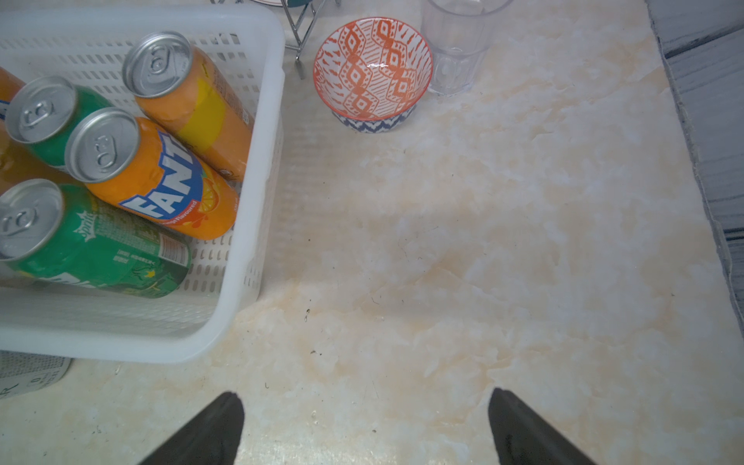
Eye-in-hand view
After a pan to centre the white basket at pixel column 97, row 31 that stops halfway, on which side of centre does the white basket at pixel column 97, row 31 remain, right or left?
Left
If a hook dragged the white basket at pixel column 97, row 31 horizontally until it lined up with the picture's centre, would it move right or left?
Right
